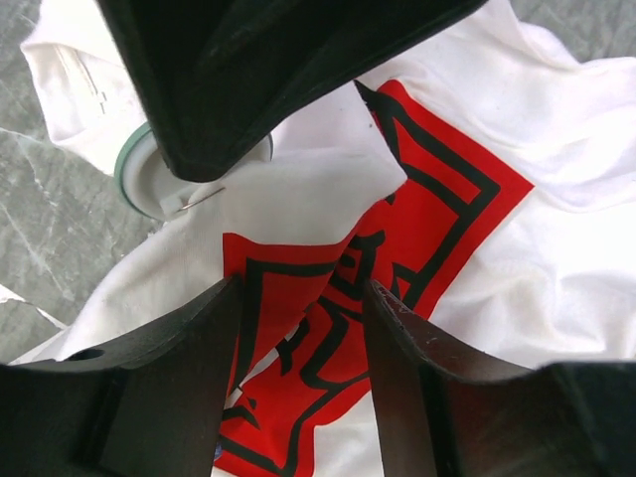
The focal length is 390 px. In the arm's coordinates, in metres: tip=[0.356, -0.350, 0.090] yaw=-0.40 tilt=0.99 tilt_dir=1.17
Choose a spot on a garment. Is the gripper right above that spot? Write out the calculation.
Garment: pixel (462, 178)
Where the gripper would land: (301, 287)
Offset right in the image ~ 0.080 m
Offset up in the image ~ 0.057 m
Image right, in the arm's axes = (cos(yaw), sin(yaw)) = (cos(-0.40), sin(-0.40)) = (0.921, -0.389)
Image up, in the arm's axes = (-sin(yaw), cos(yaw)) = (0.389, 0.921)
Move = offset right * image right + offset up * image up = 0.080 * (0.921, -0.389) + 0.057 * (0.389, 0.921) = (0.096, 0.021) m
Target = tip + move = (0.356, -0.350) + (0.096, 0.021) = (0.452, -0.329) m
Length of the move = sqrt(0.096**2 + 0.021**2) = 0.098 m
Lined up (within 0.02 m)? 0.098 >= 0.02, so no
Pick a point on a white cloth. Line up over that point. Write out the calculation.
White cloth: pixel (544, 293)
Where the gripper would land: (301, 287)
Offset right in the image ~ 0.124 m
Offset up in the image ~ -0.003 m
Image right, in the arm's axes = (cos(yaw), sin(yaw)) = (cos(-0.40), sin(-0.40)) = (0.921, -0.389)
Image up, in the arm's axes = (-sin(yaw), cos(yaw)) = (0.389, 0.921)
Move = offset right * image right + offset up * image up = 0.124 * (0.921, -0.389) + (-0.003) * (0.389, 0.921) = (0.113, -0.051) m
Target = tip + move = (0.356, -0.350) + (0.113, -0.051) = (0.469, -0.401) m
Length of the move = sqrt(0.113**2 + (-0.051)**2) = 0.124 m
Lined up before the move (within 0.02 m)? 0.124 >= 0.02, so no
